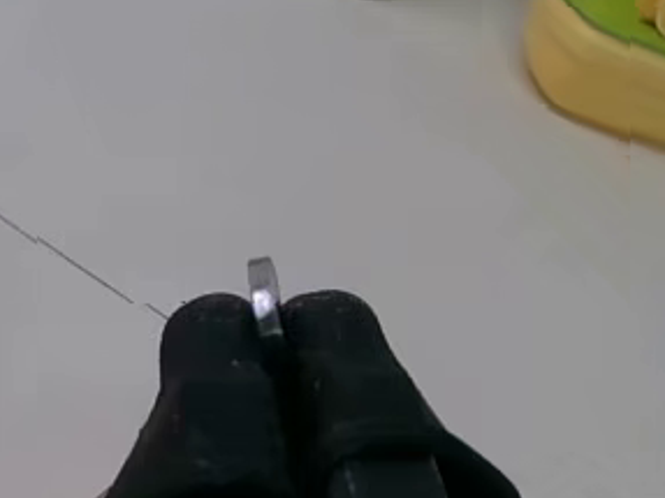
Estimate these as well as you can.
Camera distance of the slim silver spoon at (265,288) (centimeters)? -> 9.8 cm
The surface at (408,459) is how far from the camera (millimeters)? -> 70 mm
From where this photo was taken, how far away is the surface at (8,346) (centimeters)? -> 21.5 cm
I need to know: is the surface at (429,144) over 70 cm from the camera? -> No
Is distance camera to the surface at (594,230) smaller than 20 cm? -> No
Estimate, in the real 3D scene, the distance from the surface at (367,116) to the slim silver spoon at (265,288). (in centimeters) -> 26.2 cm
